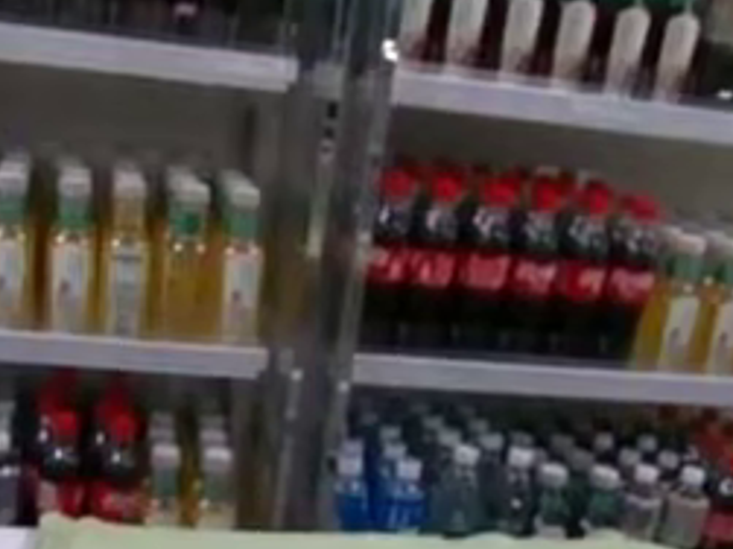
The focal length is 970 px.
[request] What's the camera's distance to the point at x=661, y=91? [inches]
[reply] 54.0 inches
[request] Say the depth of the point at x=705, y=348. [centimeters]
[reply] 143.4 centimeters
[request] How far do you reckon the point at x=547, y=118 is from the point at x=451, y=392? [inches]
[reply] 18.7 inches
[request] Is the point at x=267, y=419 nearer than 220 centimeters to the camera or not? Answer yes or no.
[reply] yes
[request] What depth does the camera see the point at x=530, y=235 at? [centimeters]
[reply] 133.6 centimeters
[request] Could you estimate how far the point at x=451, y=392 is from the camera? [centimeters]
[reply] 156.3 centimeters
